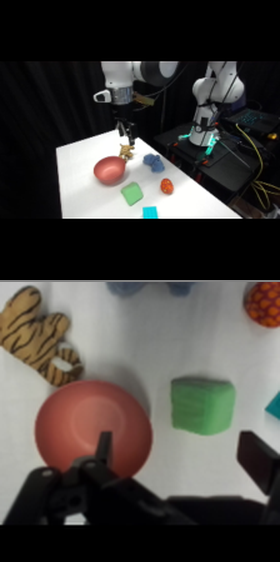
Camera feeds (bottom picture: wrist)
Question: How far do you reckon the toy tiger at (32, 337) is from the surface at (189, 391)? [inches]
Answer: 9.0

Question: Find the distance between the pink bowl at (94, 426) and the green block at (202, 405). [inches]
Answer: 7.1

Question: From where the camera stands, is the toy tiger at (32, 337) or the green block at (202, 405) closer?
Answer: toy tiger

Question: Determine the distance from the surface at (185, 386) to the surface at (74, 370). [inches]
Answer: 6.5

